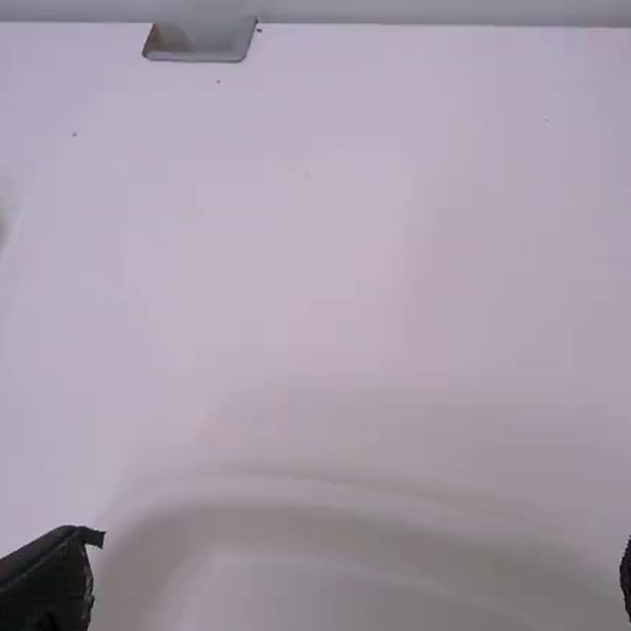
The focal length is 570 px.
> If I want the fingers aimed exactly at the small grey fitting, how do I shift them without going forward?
99 mm left, 95 mm up
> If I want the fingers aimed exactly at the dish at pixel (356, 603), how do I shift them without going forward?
1 mm left, 95 mm down
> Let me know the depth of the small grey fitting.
340 mm
